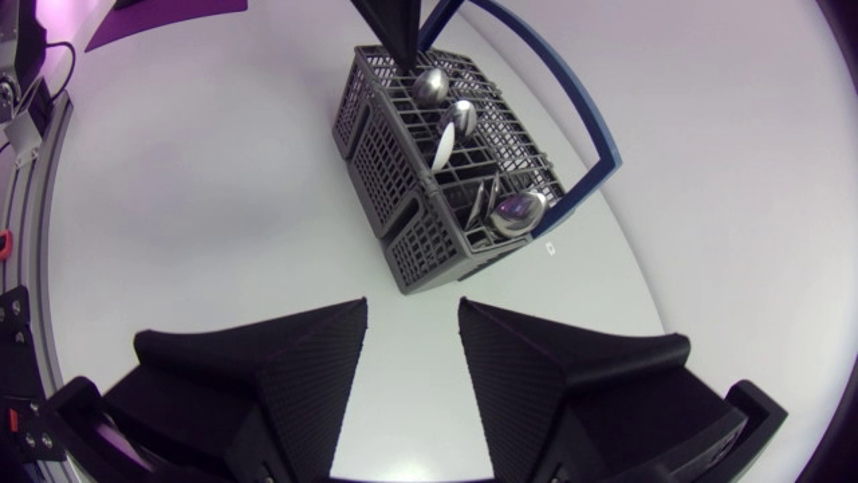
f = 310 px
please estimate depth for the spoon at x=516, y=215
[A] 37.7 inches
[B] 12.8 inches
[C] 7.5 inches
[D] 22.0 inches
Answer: [C]
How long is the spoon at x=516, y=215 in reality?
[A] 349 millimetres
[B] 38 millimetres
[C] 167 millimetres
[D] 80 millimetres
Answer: [B]
